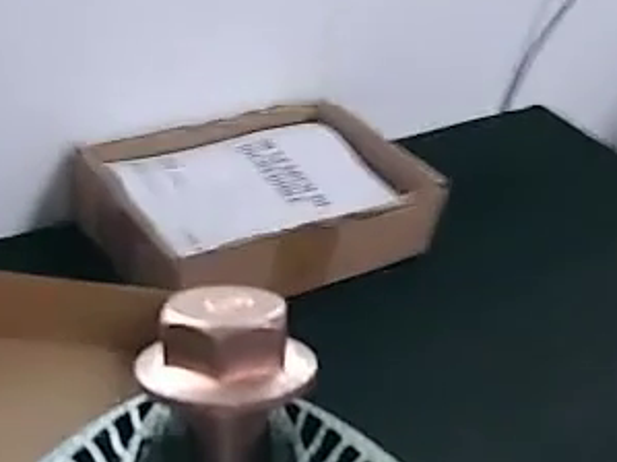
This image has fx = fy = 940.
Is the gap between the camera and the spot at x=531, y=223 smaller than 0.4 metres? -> No.
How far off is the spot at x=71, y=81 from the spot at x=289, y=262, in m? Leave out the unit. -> 0.155
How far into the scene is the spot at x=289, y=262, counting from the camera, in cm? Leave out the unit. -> 50.3
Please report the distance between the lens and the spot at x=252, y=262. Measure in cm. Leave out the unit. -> 48.4
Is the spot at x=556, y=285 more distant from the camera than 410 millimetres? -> Yes.
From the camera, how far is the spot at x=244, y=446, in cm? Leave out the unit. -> 11.7
